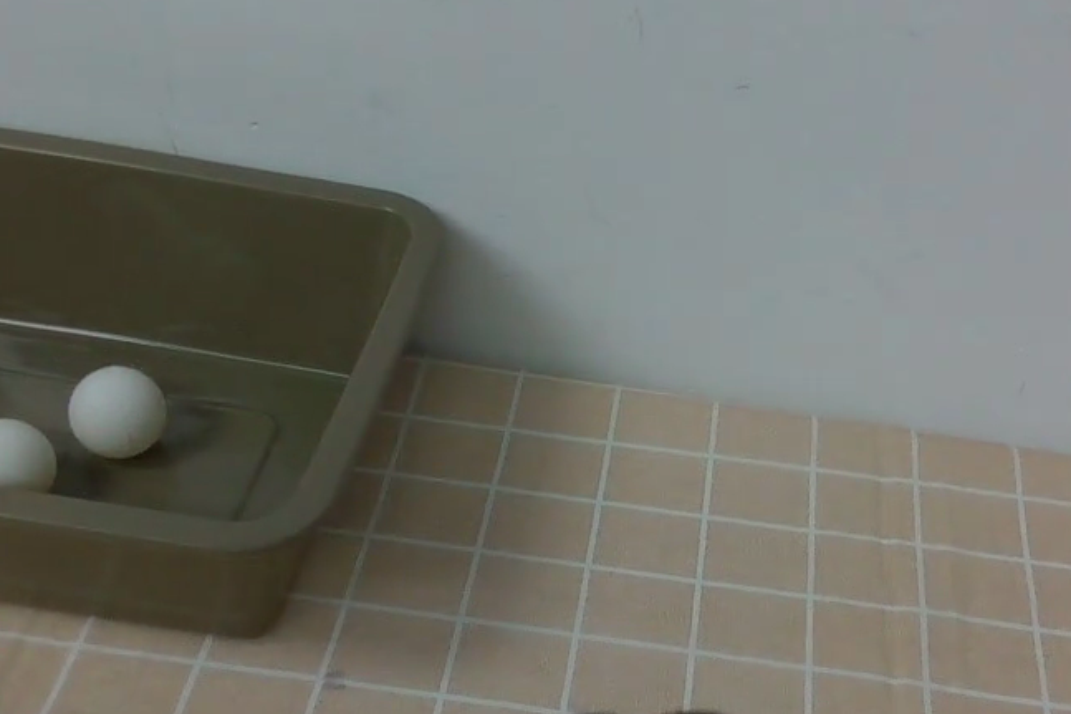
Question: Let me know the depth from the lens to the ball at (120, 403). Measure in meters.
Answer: About 0.641 meters from the camera.

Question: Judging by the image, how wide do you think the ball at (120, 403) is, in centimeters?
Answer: Close to 4.0 centimeters.

